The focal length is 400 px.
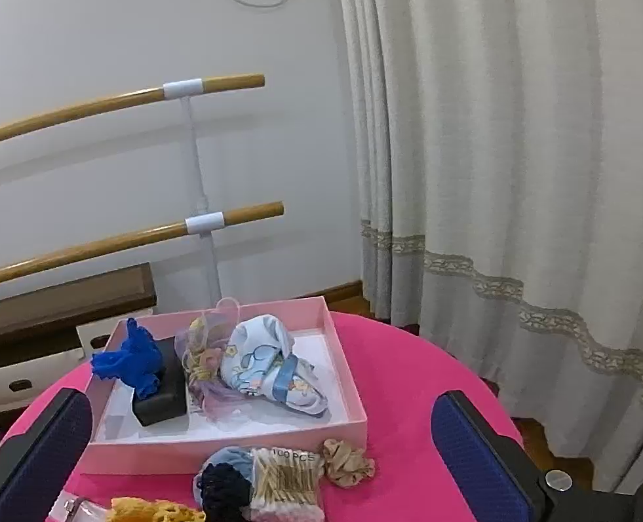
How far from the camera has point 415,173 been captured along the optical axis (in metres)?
1.517

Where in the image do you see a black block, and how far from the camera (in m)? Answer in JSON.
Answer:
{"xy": [162, 403], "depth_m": 0.384}

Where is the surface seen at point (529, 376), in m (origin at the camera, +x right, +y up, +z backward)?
(0.684, -0.356, -1.147)

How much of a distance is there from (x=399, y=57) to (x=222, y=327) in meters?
1.312

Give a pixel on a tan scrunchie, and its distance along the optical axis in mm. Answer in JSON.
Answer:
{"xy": [349, 465], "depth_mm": 314}

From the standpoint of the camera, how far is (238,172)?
1.735m

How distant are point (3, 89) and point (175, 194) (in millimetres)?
897

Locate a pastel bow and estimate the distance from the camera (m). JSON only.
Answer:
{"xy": [202, 363], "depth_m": 0.425}

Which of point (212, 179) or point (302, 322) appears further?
point (212, 179)

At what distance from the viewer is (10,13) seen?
1.036 meters

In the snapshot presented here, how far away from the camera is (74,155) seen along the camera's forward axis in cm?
136.3

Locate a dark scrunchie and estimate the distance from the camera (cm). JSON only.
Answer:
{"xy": [225, 498], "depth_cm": 25.9}

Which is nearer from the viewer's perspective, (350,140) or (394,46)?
(394,46)

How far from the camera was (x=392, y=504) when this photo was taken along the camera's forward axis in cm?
30.1

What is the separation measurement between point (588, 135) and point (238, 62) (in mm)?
1377

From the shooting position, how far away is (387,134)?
60.17 inches

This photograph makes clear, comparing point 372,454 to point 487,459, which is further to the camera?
point 372,454

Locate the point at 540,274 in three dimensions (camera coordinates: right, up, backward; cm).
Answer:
(63.3, -3.0, -104.0)

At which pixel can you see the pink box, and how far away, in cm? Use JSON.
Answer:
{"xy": [346, 373], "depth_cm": 41.7}

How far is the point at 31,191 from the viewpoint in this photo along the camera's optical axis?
1.317 metres

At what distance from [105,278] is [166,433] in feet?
4.365

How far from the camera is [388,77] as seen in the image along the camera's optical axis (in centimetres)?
139.7
